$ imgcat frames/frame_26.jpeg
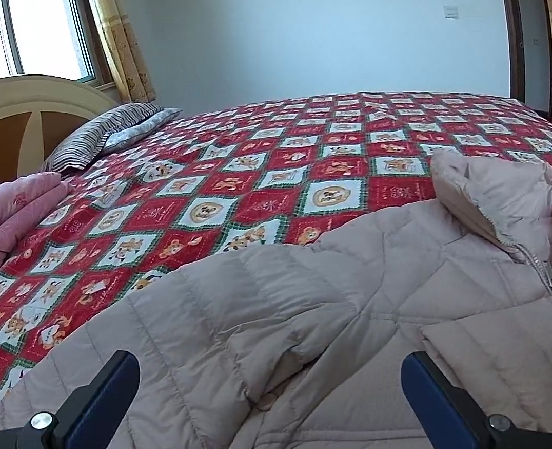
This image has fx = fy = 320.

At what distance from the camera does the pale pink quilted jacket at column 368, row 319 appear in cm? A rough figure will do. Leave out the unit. 20
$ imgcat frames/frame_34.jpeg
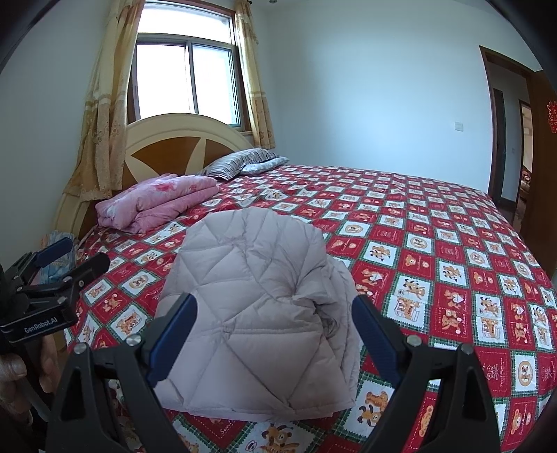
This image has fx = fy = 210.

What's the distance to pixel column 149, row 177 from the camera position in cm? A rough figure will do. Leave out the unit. 119
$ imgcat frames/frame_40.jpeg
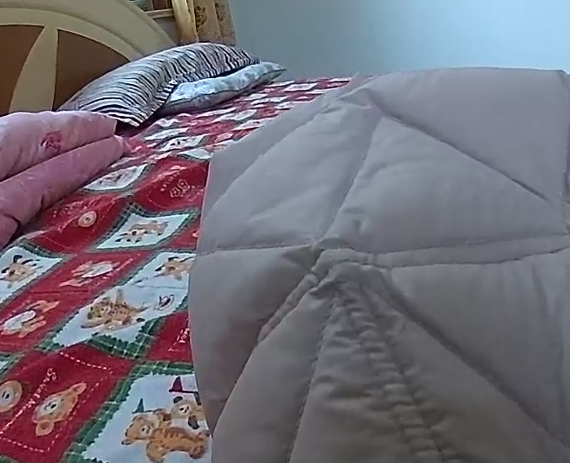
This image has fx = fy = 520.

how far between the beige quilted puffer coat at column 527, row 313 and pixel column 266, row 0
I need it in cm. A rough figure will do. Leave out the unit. 244
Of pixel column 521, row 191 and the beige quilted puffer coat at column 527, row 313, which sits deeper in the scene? pixel column 521, row 191
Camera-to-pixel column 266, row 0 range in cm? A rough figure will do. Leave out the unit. 227
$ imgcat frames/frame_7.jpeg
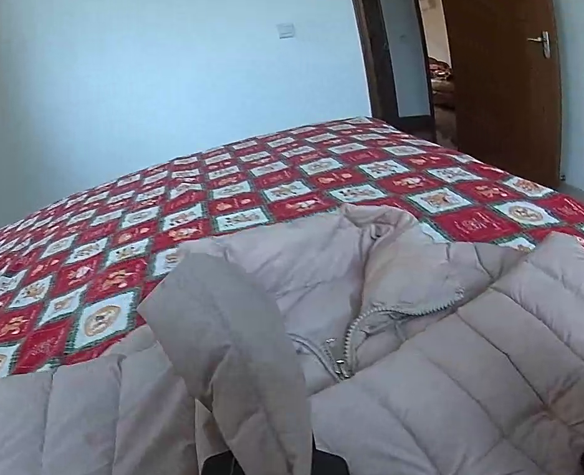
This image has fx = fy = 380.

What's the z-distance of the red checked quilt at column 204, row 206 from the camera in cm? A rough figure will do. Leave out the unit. 70
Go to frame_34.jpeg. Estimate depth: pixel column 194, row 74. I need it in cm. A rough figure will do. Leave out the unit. 133
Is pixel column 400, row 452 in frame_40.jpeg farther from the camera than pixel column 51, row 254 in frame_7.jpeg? no
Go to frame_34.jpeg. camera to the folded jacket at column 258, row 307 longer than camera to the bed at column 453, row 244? no
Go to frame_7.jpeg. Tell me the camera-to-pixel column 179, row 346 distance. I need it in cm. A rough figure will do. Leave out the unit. 10
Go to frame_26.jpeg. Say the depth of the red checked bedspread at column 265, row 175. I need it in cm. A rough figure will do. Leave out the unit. 56
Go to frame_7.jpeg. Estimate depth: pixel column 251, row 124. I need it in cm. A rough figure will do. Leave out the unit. 213
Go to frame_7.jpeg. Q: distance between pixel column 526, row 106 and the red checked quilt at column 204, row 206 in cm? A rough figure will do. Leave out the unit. 209
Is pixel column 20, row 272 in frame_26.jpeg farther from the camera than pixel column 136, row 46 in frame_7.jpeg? no
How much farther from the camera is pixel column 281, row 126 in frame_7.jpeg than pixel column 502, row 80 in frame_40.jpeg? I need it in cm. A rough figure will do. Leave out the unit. 201
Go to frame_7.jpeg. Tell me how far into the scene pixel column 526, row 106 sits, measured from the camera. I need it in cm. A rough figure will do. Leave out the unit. 188
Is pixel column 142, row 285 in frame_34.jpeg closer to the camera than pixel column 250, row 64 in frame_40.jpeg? yes
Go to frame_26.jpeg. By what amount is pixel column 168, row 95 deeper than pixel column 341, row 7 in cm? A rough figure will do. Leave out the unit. 54
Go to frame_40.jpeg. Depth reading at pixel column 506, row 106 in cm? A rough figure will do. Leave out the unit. 16
